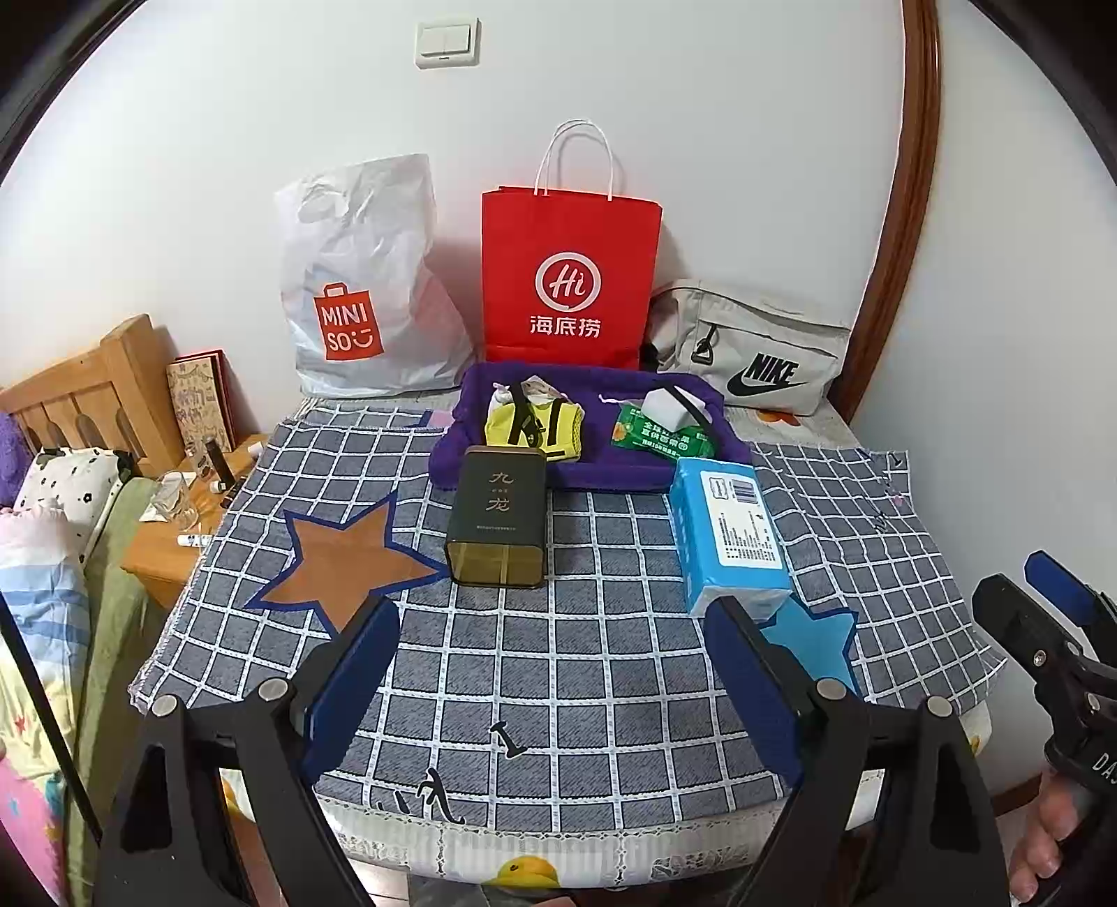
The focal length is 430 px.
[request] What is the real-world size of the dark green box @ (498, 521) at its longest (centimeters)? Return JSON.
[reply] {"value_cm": 13.1}
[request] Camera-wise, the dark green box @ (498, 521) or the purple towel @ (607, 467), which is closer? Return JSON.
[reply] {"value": "dark green box"}
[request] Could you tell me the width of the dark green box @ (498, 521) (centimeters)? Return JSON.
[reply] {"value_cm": 7.8}
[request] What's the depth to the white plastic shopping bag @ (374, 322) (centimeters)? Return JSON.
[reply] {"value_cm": 45.9}
